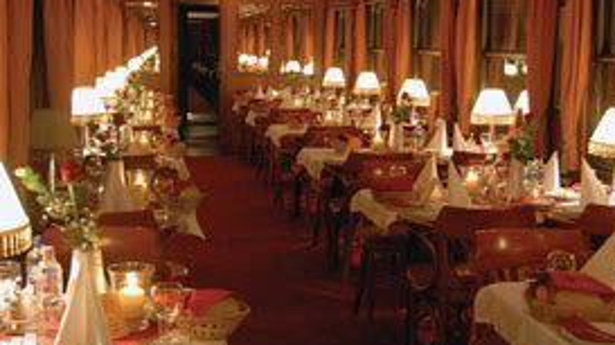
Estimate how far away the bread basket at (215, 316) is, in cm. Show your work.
Opposite edges: (189, 336), (248, 305)
True span ~ 21.1 cm
Apparent span = sqrt((248 - 189)**2 + (336 - 305)**2) = 67 px
Focal length ~ 970 px
Depth = focal length * true span / apparent span = 970 * 21.1 / 67 = 305.5 cm
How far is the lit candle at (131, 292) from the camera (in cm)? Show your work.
Opposite edges: (133, 271), (133, 318)
True span ~ 15.4 cm
Apparent span = 318 - 271 = 47 px
Depth = focal length * true span / apparent span = 970 * 15.4 / 47 = 317.8 cm
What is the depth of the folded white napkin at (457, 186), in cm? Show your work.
Opposite edges: (453, 160), (453, 206)
True span ~ 26.5 cm
Apparent span = 206 - 160 = 46 px
Depth = focal length * true span / apparent span = 970 * 26.5 / 46 = 558.8 cm
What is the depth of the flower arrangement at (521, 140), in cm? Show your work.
Opposite edges: (524, 121), (524, 164)
True span ~ 26.4 cm
Apparent span = 164 - 121 = 43 px
Depth = focal length * true span / apparent span = 970 * 26.4 / 43 = 595.5 cm
